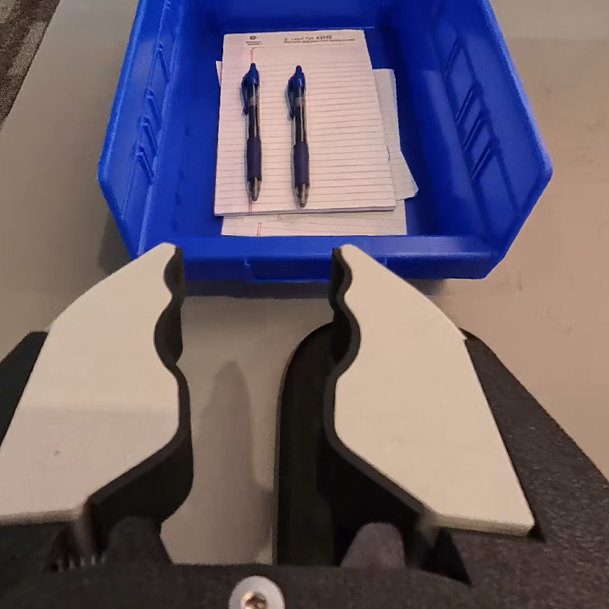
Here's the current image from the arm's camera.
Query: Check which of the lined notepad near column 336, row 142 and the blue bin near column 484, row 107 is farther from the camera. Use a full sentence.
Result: Of the lined notepad near column 336, row 142 and the blue bin near column 484, row 107, the one with the larger depth is the lined notepad.
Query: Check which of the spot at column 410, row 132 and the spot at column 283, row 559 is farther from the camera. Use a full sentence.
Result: Of the spot at column 410, row 132 and the spot at column 283, row 559, the one with the larger depth is the spot at column 410, row 132.
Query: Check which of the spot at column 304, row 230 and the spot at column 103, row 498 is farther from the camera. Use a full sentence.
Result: Of the spot at column 304, row 230 and the spot at column 103, row 498, the one with the larger depth is the spot at column 304, row 230.
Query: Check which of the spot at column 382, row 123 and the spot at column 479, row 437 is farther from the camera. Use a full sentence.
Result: Of the spot at column 382, row 123 and the spot at column 479, row 437, the one with the larger depth is the spot at column 382, row 123.
